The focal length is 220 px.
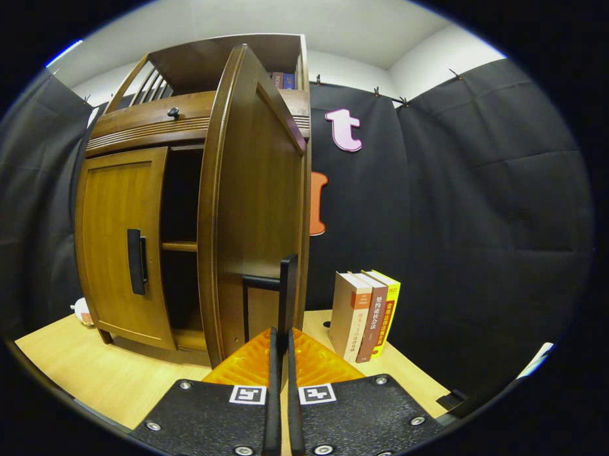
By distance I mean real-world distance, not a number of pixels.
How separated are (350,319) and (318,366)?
43.8cm

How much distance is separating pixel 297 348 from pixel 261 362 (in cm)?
2.7

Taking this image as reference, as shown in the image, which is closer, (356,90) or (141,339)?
(141,339)

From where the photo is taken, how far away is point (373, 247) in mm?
1107

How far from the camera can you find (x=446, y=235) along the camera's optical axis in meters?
0.92

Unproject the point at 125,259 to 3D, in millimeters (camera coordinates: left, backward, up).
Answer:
(323, -281, -66)

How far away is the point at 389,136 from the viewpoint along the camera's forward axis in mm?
1162

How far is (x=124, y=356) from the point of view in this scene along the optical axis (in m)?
0.29

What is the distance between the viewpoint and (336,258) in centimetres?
107.6

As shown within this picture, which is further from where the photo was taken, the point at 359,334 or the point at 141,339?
the point at 359,334

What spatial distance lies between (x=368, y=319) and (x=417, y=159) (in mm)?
1135

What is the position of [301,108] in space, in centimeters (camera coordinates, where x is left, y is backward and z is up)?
(-0.2, -40.8, 30.6)

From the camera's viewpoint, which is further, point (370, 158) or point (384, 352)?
point (370, 158)

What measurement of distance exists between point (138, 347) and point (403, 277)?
1.31 meters

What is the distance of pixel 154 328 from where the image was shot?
0.981 ft

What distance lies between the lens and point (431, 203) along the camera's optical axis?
1.03 meters

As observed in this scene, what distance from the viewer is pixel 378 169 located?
113.1cm
